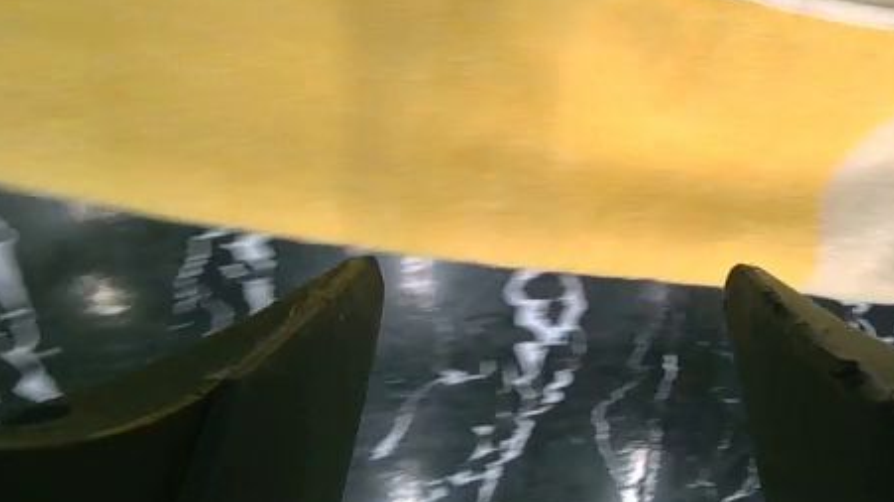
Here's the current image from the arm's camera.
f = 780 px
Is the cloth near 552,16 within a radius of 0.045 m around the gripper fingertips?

no

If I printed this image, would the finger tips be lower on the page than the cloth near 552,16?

yes

